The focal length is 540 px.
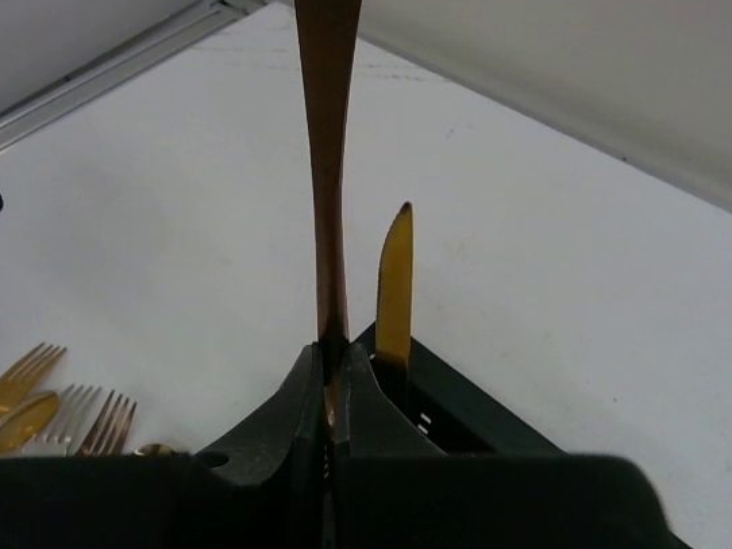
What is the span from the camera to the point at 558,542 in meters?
0.03

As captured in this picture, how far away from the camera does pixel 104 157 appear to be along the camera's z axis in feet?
1.53

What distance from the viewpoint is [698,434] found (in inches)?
12.82

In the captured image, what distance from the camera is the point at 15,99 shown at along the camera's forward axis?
59.5cm

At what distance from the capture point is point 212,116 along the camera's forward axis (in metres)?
0.50

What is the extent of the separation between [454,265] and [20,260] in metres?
0.33

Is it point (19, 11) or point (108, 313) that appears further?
point (19, 11)

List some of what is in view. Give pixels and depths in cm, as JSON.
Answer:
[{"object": "gold knife", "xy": [393, 285], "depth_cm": 19.4}, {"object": "black container", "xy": [462, 413], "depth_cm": 19.7}, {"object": "slim copper utensil", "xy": [328, 137], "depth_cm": 11.4}]

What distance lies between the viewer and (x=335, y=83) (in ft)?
0.35

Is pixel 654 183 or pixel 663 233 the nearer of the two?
pixel 663 233

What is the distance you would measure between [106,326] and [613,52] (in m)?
0.46

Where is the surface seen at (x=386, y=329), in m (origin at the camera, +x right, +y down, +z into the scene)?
(0.008, 0.020, 0.197)

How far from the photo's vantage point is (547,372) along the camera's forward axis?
349 millimetres

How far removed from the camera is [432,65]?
56.9cm

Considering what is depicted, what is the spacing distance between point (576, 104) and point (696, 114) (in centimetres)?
10.2

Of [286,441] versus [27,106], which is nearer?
[286,441]

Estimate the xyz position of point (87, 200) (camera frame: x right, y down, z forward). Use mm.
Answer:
(-230, -61, 435)

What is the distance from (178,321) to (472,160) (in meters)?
0.28
